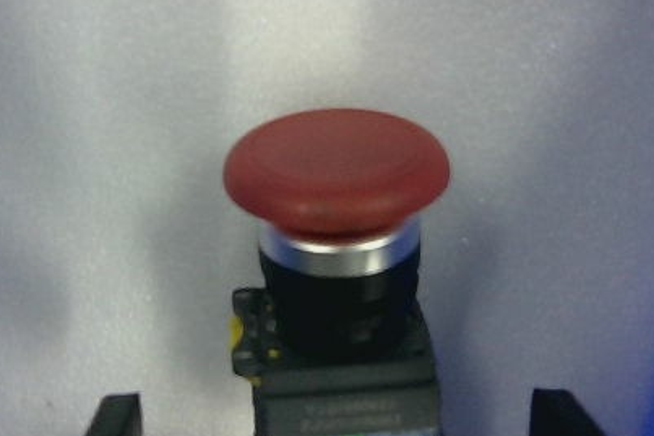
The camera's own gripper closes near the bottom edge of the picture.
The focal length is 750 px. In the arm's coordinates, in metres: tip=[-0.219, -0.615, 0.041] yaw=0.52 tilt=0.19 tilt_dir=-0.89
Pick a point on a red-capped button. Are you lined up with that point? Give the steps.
Red-capped button: pixel (336, 247)
Going straight down, the gripper lands at: (333, 420)
Error right in the picture ≈ -0.001 m
Error up in the picture ≈ 0.049 m
Picture right, in the arm's axes = (cos(yaw), sin(yaw)) = (cos(0.52), sin(0.52)) = (0.868, 0.497)
Picture up, in the arm's axes = (-sin(yaw), cos(yaw)) = (-0.497, 0.868)
Move = error right · picture right + error up · picture up = -0.001 · (0.868, 0.497) + 0.049 · (-0.497, 0.868) = (-0.025, 0.042) m
Goal = tip + move = (-0.219, -0.615) + (-0.025, 0.042) = (-0.244, -0.573) m
Distance to move = √((-0.025)² + 0.042²) = 0.049 m
Lined up (within 0.02 m)? 0.049 ≥ 0.02, so no
